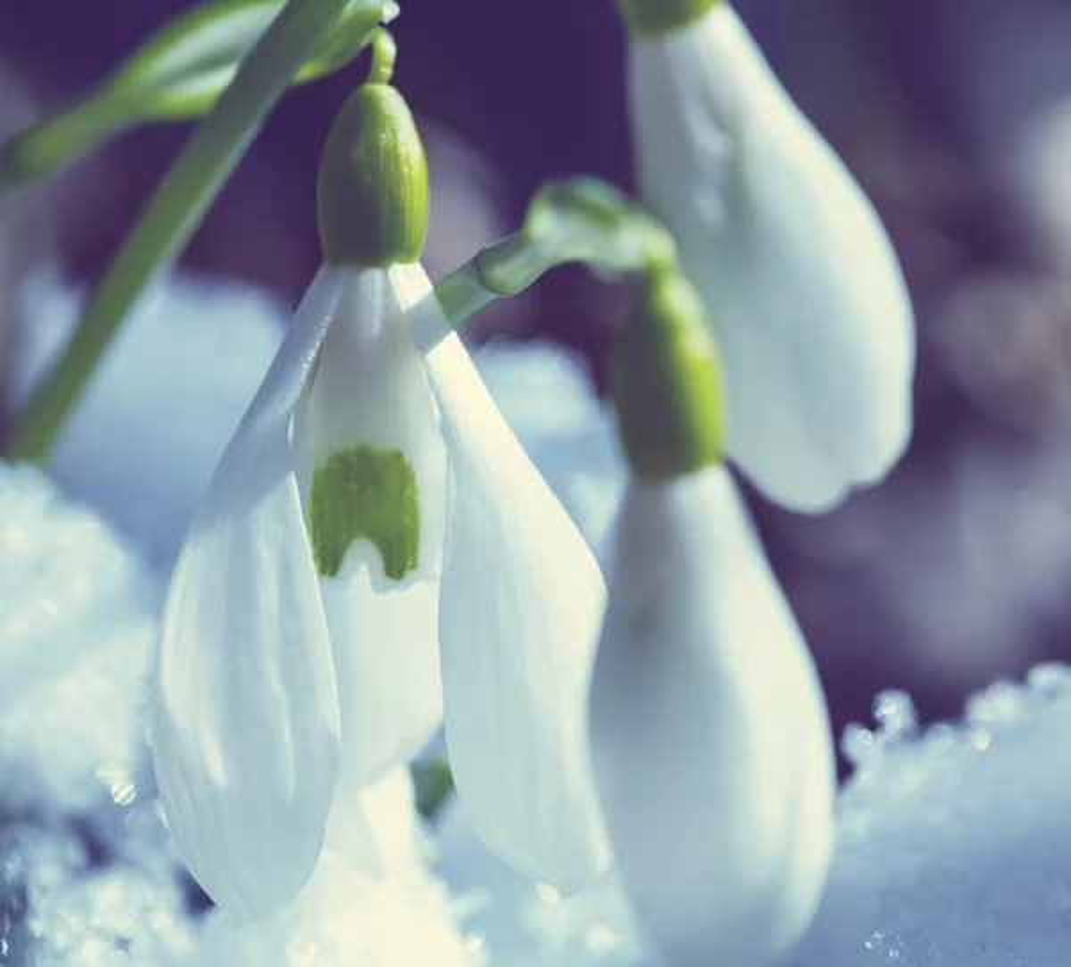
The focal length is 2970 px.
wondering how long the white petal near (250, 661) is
2 cm.
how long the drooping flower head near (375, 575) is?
3 cm.
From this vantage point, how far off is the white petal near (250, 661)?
10 cm.
